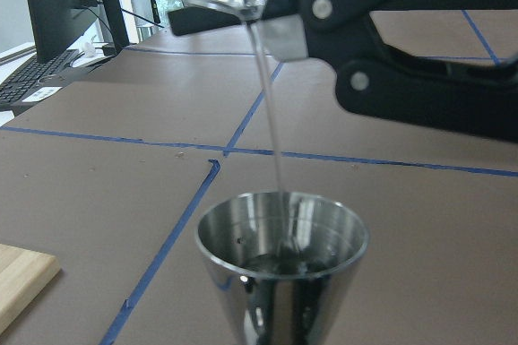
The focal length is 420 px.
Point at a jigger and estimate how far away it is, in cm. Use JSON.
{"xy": [282, 253], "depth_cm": 21.4}
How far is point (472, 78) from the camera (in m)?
0.10
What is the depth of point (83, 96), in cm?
77.7
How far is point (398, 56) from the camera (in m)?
0.11
